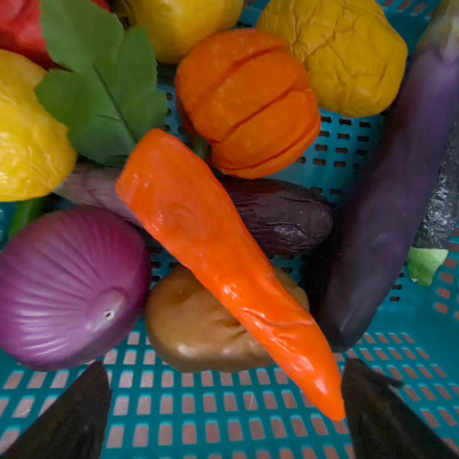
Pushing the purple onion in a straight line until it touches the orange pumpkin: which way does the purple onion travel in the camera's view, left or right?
right
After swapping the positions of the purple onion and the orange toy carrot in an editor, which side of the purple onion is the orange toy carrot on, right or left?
left
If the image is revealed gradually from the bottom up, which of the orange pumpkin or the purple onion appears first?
the purple onion
